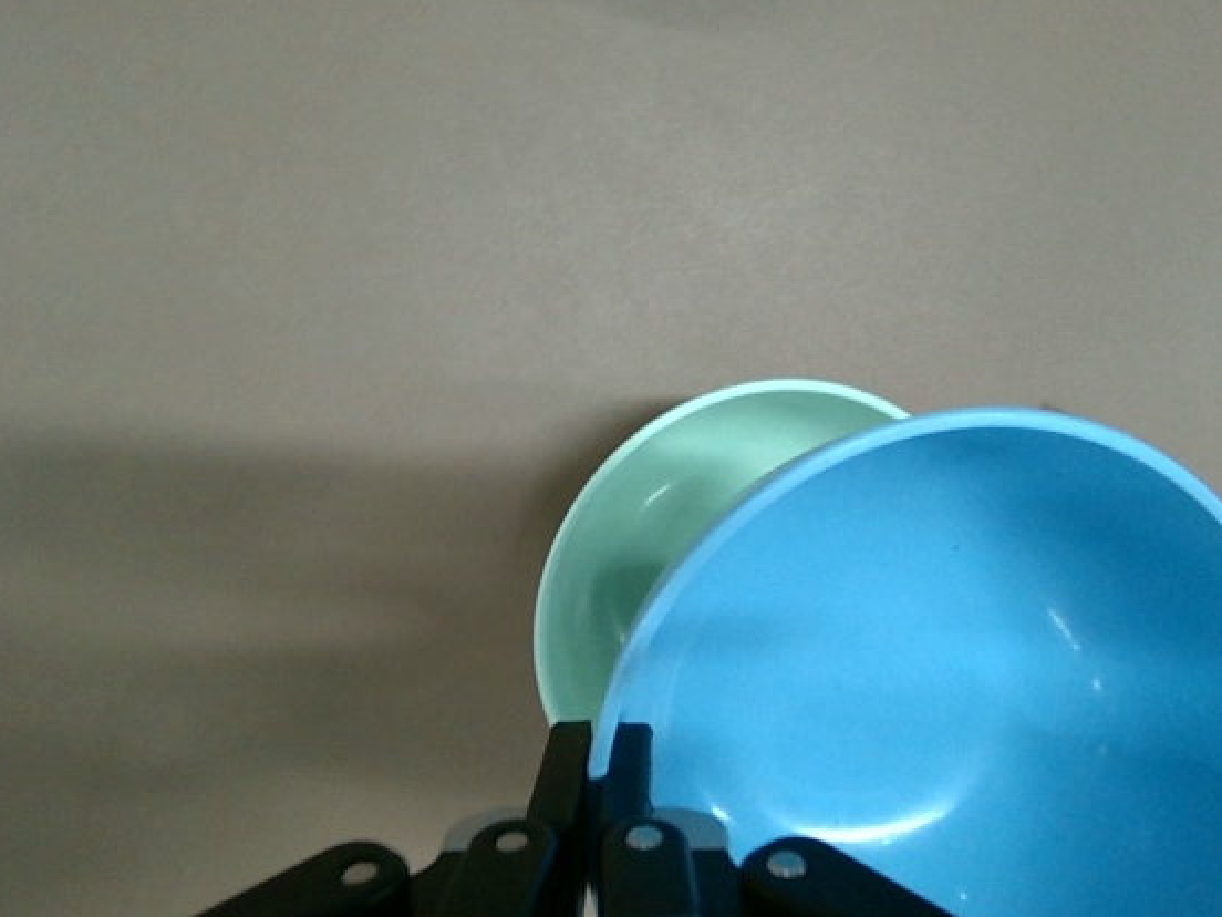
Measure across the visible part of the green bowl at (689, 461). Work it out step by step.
Actual size ≈ 10.3 cm
Edge pixels: (536, 650), (815, 381)
Apparent size = √((815 − 536)² + (650 − 381)²) = 388 px
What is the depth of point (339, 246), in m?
0.250
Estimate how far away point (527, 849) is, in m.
0.115
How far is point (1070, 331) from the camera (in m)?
0.304
